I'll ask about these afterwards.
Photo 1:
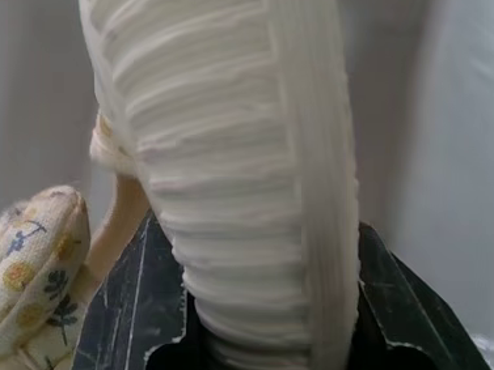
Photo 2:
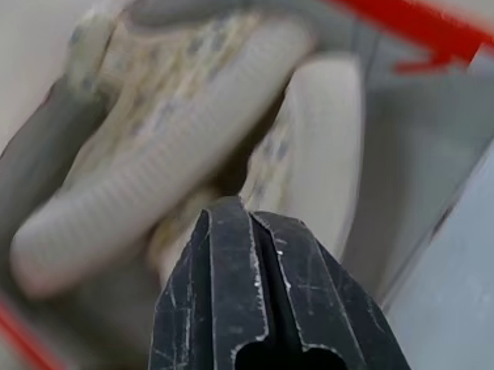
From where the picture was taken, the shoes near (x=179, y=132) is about 206 millimeters away.
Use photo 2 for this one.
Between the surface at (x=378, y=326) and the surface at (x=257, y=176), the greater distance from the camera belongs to the surface at (x=257, y=176).
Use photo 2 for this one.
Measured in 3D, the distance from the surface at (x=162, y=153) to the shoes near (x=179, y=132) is 11 millimeters.
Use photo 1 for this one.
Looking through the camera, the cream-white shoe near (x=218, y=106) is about 57 millimeters away.
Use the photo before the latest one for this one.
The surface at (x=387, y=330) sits 61 millimeters from the camera.
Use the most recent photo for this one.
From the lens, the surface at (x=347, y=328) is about 64 millimeters away.
